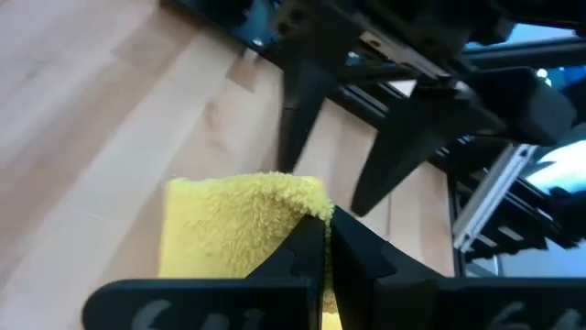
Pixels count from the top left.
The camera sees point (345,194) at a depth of 30 centimetres.
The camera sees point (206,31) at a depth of 31 centimetres.
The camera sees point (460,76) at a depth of 15 centimetres.
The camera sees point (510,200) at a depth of 42 centimetres.
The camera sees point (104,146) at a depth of 21 centimetres.
